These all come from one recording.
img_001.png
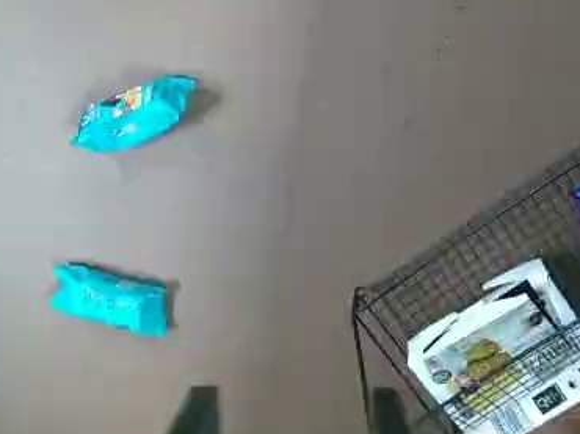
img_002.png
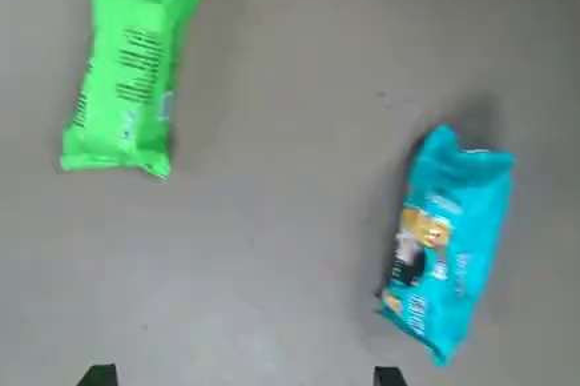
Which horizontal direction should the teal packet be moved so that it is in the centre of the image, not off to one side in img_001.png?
right
